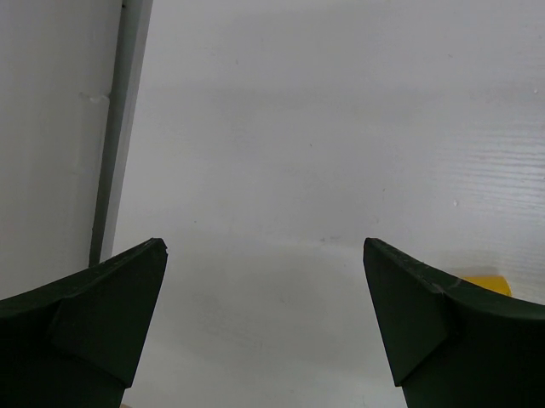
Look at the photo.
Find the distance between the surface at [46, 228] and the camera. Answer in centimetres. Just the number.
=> 33.5
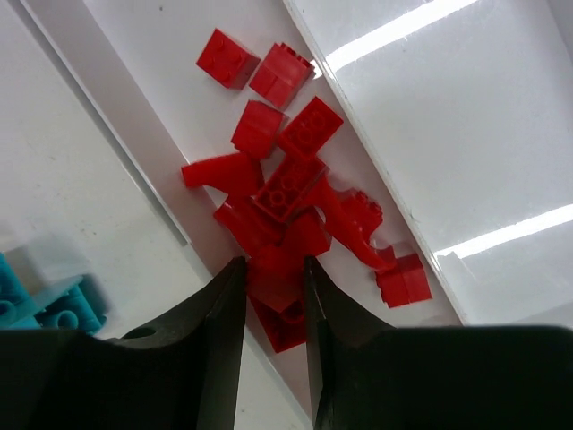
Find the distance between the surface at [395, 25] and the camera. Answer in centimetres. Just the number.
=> 13.5
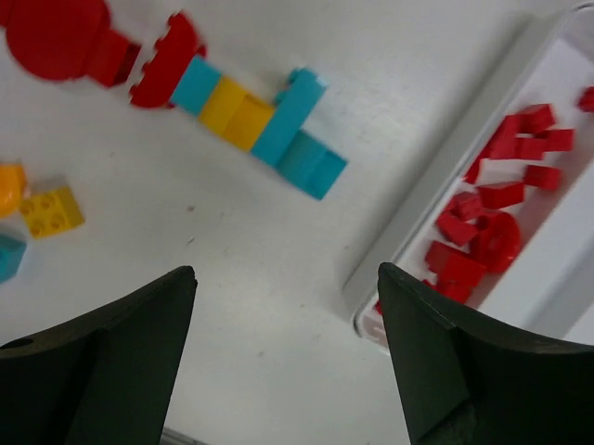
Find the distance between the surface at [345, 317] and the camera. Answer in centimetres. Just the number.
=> 32.3
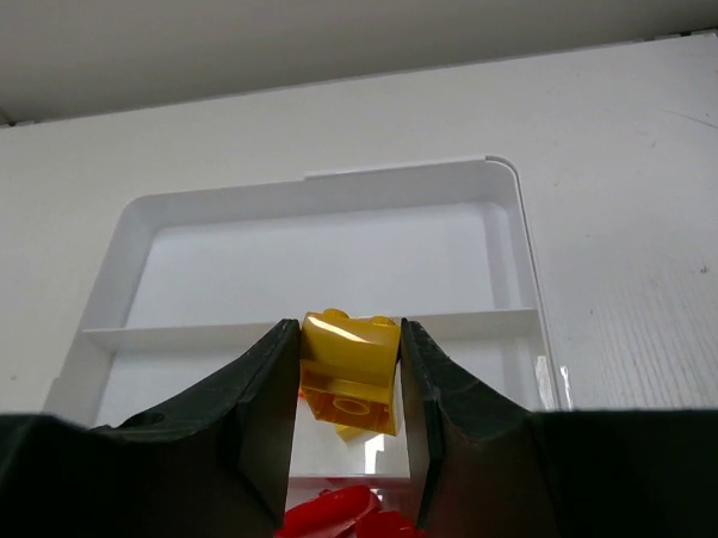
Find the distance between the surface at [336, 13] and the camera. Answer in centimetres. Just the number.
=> 41.8
